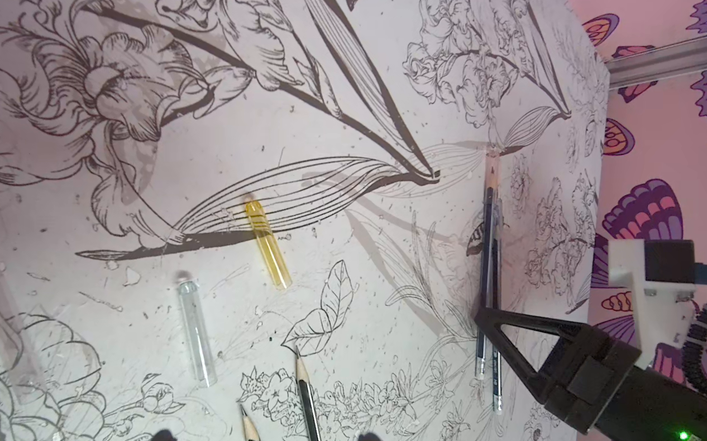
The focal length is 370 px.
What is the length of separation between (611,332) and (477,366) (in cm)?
41.5

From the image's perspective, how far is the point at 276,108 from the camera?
0.207 meters

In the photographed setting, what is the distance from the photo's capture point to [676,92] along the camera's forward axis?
719 mm

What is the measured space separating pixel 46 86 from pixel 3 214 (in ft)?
0.157

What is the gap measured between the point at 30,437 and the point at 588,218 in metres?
0.717

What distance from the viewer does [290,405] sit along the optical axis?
215 millimetres

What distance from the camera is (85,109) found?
133 millimetres

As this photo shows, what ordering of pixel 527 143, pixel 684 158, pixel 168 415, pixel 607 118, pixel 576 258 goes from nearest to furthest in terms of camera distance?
1. pixel 168 415
2. pixel 527 143
3. pixel 576 258
4. pixel 684 158
5. pixel 607 118

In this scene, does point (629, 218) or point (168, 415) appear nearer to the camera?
point (168, 415)

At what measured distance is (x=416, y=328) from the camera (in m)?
0.313

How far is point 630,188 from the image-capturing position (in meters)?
0.721

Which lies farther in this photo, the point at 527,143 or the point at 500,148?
the point at 527,143

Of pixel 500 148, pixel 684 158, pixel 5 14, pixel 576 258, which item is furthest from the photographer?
pixel 684 158

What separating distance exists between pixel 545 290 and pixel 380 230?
1.111ft

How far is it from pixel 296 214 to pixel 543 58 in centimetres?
41.6

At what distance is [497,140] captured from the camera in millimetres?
419

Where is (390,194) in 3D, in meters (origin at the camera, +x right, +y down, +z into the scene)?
(0.023, -0.017, 0.287)

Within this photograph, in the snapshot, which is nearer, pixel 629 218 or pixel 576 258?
pixel 576 258

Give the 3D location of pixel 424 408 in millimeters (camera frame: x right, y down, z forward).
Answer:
(55, 146, 324)

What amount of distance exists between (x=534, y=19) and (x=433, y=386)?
1.291 feet

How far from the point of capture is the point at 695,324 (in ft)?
1.050

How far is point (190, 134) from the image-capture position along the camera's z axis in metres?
0.168

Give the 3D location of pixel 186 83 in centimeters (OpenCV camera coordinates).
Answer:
(-7.9, -6.0, 16.7)
